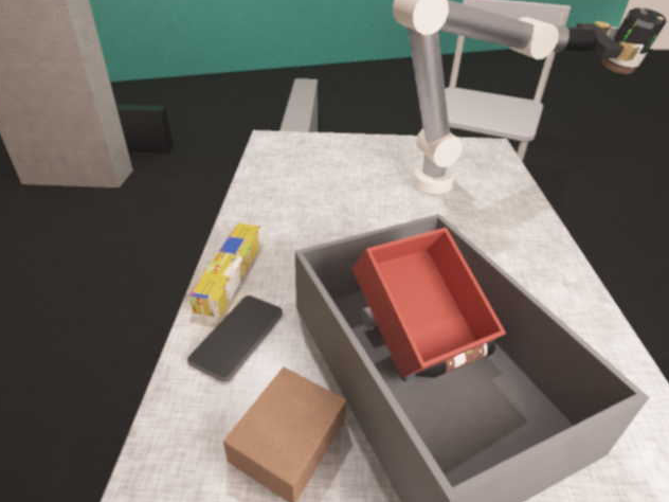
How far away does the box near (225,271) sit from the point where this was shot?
About 29.8 inches.
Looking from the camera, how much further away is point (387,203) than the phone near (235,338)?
About 12.6 inches.
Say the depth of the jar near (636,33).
About 39.2 inches.
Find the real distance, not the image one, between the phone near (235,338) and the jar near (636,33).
About 41.8 inches.
